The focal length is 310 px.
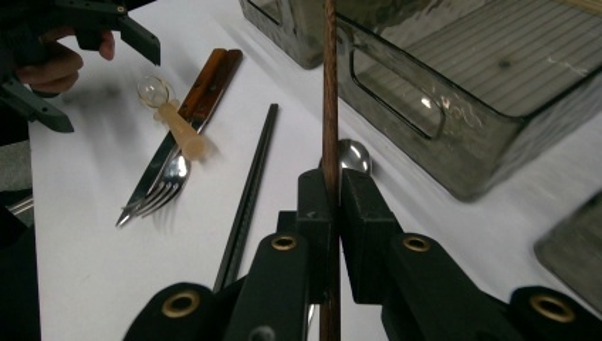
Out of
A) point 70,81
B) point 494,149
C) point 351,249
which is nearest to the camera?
point 351,249

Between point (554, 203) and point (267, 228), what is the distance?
17.8cm

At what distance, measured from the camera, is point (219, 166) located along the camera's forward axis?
0.246m

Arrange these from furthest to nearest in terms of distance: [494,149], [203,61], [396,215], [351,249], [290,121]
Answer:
[203,61], [290,121], [396,215], [494,149], [351,249]

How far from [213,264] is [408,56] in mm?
171

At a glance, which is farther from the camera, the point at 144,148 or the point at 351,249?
the point at 144,148

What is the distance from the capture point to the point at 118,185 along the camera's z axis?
0.252m

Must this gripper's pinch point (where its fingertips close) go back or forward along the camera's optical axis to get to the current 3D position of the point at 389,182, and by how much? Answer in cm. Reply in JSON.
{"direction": "forward", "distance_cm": 10.0}

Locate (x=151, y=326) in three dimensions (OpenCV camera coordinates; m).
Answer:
(-0.025, 0.026, 0.050)

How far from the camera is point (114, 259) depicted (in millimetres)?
213

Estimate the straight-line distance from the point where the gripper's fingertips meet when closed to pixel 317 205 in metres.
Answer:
0.033

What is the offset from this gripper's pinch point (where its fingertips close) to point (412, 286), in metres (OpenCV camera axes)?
(0.012, 0.015, -0.055)

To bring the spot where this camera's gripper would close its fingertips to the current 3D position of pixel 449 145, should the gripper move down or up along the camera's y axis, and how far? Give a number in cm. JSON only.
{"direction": "up", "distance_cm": 2.1}

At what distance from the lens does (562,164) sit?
0.656ft

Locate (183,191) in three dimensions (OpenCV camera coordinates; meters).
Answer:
(-0.090, 0.016, 0.237)

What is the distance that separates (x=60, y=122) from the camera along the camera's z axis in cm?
20.8

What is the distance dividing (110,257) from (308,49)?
0.231 meters

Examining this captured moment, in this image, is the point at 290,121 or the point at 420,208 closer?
the point at 420,208

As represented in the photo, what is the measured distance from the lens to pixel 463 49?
0.919 feet

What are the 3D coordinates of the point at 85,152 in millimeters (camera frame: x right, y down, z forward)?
(-197, -16, 281)

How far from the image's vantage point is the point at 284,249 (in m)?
0.067

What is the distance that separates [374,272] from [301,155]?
16.8 centimetres

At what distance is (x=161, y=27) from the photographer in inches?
15.58

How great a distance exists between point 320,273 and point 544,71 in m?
0.281

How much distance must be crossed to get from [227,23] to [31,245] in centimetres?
31.6

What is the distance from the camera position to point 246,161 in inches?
9.62

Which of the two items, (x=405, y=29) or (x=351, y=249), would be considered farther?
(x=405, y=29)
